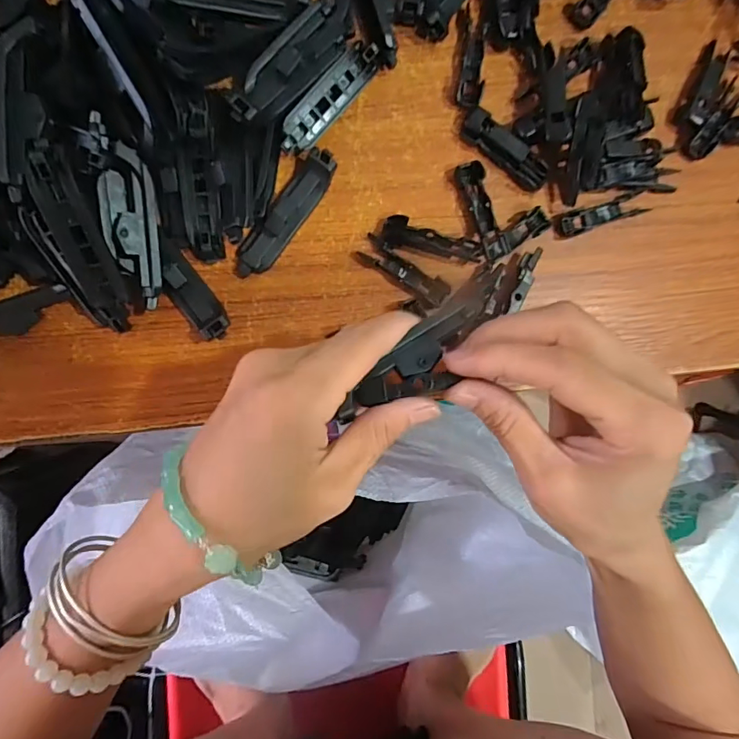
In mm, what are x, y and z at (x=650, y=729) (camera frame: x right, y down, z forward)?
(168, 216, 274)

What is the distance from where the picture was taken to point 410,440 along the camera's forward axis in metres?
0.356

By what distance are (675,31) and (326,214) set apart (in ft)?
0.790

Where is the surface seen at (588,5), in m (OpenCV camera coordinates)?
(0.129, -0.214, 0.268)

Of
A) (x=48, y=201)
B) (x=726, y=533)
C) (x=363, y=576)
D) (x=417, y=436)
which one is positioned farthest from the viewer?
(x=726, y=533)

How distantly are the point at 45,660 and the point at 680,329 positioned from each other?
1.198ft

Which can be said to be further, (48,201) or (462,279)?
(462,279)

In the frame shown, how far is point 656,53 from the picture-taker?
277mm

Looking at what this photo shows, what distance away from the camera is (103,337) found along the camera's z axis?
0.791ft

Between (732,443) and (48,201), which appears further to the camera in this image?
(732,443)

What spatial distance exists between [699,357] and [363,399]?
0.227 meters

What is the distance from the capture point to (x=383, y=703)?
0.453 m

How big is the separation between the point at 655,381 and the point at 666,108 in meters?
0.213

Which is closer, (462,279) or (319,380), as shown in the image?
(319,380)

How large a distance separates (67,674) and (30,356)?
151mm

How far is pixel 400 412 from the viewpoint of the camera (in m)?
0.180

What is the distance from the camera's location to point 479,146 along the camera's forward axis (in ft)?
0.849

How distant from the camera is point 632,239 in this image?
0.909 ft

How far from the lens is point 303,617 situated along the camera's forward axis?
0.379m

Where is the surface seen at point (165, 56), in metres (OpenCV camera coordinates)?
(-0.091, -0.141, 0.205)

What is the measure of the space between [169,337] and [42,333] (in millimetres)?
63

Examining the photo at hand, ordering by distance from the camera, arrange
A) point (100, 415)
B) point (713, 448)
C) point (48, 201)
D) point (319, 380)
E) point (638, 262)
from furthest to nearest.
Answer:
point (713, 448) > point (638, 262) > point (100, 415) > point (48, 201) > point (319, 380)

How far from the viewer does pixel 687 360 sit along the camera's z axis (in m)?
0.280
